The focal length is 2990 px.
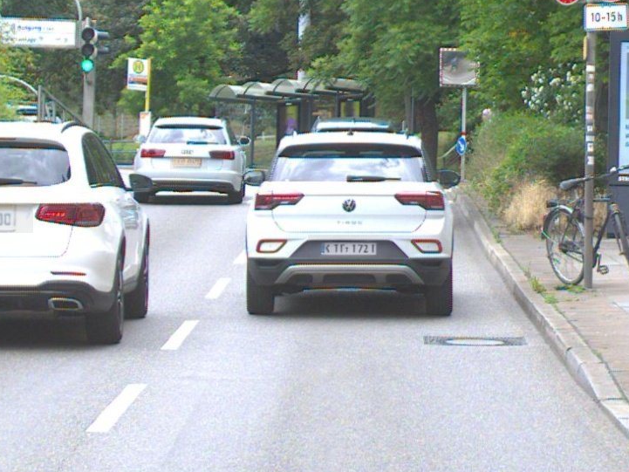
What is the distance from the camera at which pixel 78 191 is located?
68.6 ft

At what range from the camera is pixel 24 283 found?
68.1ft

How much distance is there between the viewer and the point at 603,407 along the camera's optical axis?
17.3 metres

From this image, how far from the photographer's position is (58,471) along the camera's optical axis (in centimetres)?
1408

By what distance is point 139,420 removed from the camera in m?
16.5

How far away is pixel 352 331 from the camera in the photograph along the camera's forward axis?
2358 centimetres

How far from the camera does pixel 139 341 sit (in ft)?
70.5

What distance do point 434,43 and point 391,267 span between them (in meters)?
52.5

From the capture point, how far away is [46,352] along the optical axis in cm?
2137

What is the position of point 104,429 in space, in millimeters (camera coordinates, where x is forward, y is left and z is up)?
(15907, 1115, -1021)

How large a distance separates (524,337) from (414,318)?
89.3 inches

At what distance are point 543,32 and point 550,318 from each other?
31.1 metres

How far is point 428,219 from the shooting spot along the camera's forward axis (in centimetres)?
2442

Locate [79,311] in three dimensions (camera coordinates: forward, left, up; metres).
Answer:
(20.88, 1.63, -0.52)

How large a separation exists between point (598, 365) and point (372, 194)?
483 centimetres

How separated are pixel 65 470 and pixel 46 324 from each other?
718 cm

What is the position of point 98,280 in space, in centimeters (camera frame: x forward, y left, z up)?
(2085, 151, -31)

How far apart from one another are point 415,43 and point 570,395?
5838cm
